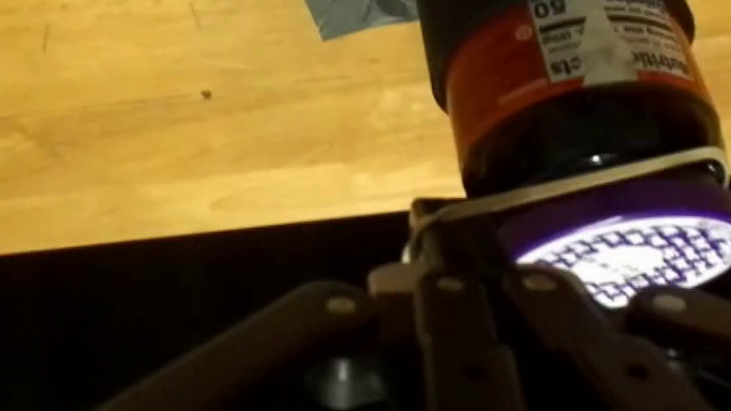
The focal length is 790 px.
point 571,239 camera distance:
191 mm
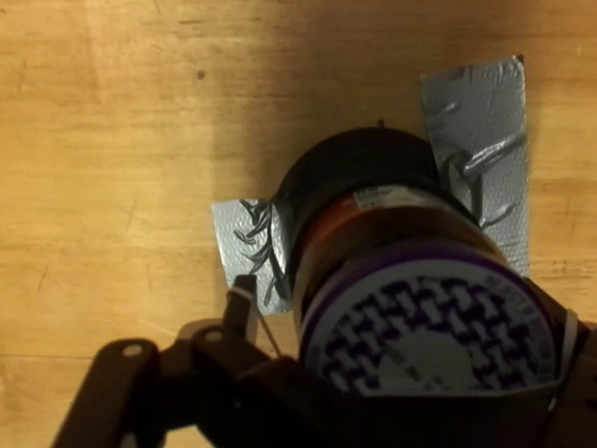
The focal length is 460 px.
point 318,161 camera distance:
222 mm
